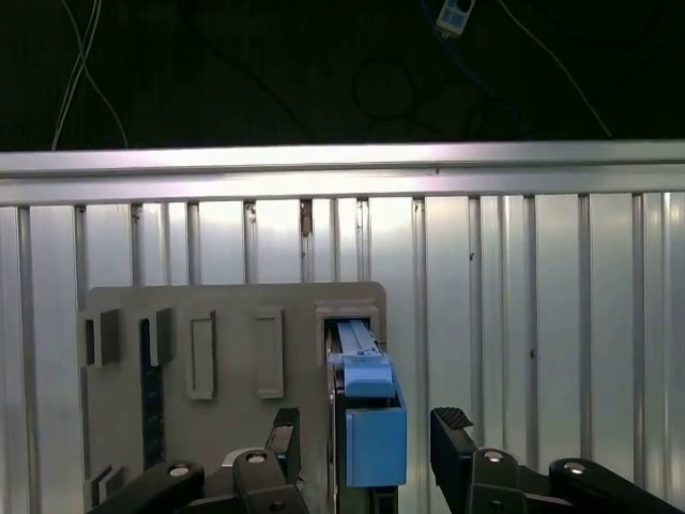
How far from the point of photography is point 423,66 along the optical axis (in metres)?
1.133

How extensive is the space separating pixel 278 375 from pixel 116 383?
115 mm

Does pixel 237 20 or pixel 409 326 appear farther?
pixel 237 20

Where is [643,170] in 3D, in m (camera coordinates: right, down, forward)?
(0.219, -0.066, 0.303)

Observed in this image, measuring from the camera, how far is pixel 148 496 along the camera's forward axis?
3.62 inches

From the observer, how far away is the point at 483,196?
303mm

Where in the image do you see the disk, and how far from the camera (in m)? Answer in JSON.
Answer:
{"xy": [375, 441], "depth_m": 0.143}

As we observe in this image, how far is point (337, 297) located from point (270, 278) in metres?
0.050

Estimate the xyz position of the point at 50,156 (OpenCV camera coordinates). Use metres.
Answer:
(-0.204, -0.074, 0.297)

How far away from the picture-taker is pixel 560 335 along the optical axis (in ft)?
0.999

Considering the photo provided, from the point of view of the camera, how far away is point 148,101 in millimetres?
1132

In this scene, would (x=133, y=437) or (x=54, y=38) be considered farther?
(x=54, y=38)

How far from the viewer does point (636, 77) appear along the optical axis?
1.150 metres

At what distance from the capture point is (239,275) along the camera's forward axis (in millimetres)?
300

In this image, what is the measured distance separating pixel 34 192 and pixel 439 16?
3.719 ft

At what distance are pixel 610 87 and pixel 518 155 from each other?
1120 millimetres

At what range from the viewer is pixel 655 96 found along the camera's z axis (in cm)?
115.5

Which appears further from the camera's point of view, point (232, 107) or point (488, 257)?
point (232, 107)
